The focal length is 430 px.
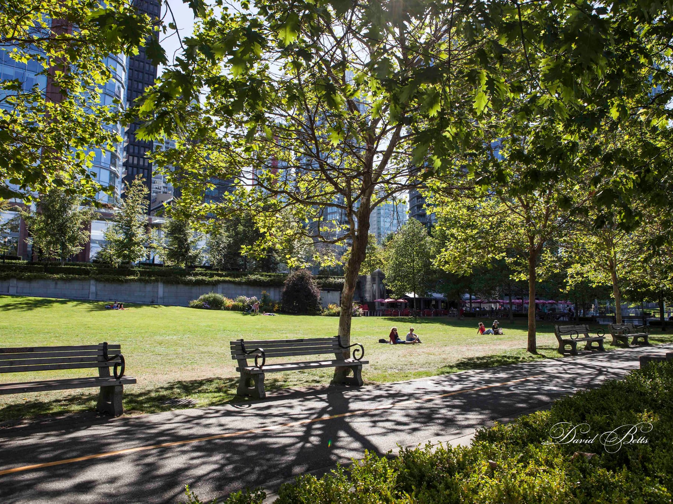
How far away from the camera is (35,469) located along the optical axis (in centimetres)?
459

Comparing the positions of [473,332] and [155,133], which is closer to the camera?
[155,133]

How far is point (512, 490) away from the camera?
259cm

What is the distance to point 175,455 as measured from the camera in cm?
504

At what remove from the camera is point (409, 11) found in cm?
445

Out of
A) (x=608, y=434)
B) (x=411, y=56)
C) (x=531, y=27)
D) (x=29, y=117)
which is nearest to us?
(x=608, y=434)

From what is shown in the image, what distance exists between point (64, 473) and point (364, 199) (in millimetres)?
7964

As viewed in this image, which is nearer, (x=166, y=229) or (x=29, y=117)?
(x=29, y=117)

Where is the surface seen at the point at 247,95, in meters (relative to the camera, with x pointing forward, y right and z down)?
(4.59, -0.95, -1.68)

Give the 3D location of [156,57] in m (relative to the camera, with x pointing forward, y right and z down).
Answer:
(4.12, -1.71, -1.86)

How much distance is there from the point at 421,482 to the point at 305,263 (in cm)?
1082

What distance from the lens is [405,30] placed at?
469 cm

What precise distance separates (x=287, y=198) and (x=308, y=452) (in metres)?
8.83

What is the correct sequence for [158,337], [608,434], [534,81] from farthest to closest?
1. [158,337]
2. [534,81]
3. [608,434]

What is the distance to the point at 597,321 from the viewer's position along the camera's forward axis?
141 feet

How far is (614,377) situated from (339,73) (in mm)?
10172

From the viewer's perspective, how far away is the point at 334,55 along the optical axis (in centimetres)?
640

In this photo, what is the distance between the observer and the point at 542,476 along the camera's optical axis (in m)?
2.79

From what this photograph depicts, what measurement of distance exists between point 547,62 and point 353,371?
7.23 meters

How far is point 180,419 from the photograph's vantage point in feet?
22.0

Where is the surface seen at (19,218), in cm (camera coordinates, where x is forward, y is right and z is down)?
(4028, -2914, -307)

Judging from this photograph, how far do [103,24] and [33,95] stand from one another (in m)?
6.70

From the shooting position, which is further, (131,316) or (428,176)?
(131,316)
